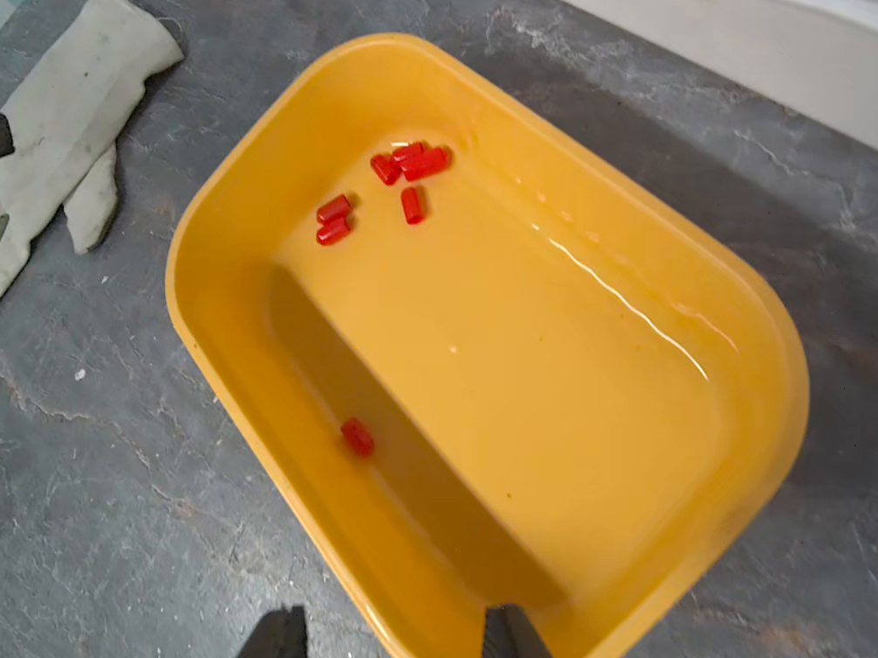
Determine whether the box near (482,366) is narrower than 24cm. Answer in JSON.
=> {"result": true}
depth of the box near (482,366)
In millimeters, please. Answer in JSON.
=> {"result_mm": 273}
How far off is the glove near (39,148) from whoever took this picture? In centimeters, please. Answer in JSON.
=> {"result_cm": 44.5}
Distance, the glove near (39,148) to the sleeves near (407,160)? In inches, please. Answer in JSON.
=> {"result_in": 12.2}
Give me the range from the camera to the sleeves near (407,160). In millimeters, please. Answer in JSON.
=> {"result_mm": 311}
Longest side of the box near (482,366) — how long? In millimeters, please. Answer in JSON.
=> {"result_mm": 248}
